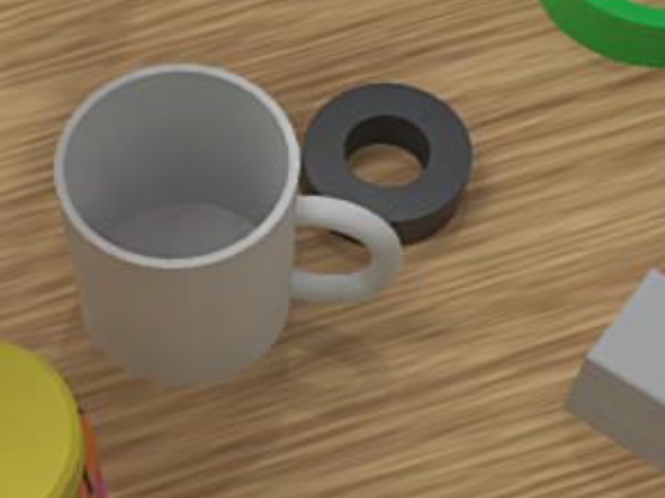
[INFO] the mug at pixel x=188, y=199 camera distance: 54.5 centimetres
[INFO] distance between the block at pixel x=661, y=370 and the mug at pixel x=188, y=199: 18.2 centimetres
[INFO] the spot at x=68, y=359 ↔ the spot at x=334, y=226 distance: 11.7 centimetres
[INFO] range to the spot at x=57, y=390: 35.0 centimetres
